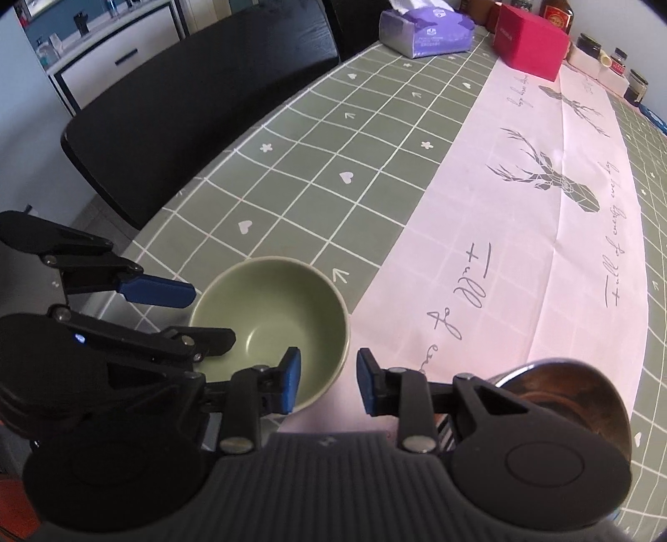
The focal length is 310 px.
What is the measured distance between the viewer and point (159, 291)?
169 mm

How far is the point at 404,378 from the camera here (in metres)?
0.092

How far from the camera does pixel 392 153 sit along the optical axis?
0.307 metres

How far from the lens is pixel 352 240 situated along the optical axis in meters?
0.261

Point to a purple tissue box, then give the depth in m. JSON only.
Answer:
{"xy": [425, 31], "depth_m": 0.369}

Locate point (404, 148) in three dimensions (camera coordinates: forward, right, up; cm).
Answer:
(31.0, 8.1, 14.3)

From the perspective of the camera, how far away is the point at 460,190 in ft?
0.923

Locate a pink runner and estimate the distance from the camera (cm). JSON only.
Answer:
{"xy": [521, 250], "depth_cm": 25.0}

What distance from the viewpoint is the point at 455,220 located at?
26.6 cm

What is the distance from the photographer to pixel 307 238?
0.264 m

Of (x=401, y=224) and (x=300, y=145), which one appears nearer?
(x=401, y=224)

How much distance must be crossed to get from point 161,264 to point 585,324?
0.398 meters

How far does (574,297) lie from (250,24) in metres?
0.508

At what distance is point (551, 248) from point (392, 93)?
0.914 feet

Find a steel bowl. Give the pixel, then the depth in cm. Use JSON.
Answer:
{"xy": [562, 400], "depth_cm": 12.2}

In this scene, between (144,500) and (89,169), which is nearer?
(144,500)

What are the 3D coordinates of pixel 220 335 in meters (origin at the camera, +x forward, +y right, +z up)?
(0.176, -0.064, -0.032)

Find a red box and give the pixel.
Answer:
(529, 41)

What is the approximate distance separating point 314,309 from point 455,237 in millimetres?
145

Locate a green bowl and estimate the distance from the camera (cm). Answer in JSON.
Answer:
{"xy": [271, 325], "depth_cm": 21.4}

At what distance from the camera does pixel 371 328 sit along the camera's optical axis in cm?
22.8

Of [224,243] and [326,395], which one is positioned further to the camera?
[224,243]
